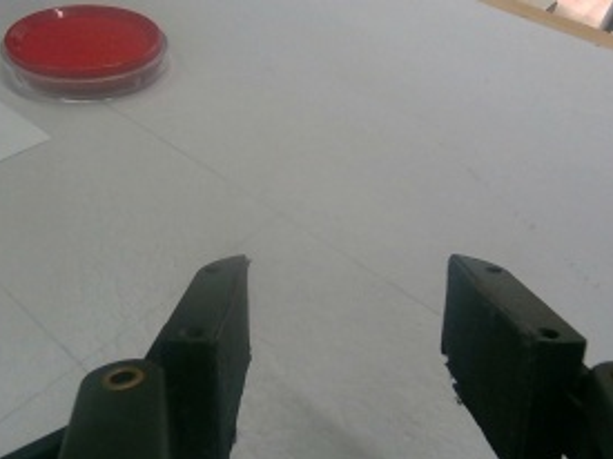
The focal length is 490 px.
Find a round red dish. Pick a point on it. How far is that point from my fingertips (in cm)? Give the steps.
Where the fingertips would meet: at (342, 303), depth ≈ 11.2 cm
Round red dish: at (83, 50), depth ≈ 24.0 cm
Forward = object depth - fingertip depth = 24.0 - 11.2 = 12.8 cm
Right of the fingertips ≈ -11.9 cm
Down from the fingertips ≈ -11.7 cm
Total distance = √(forward² + right² + down²) = √(12.8² + (-11.9)² + (-11.7)²) = 21.0 cm
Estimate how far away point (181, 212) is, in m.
0.190
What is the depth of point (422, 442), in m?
0.138
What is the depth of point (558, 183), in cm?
22.9
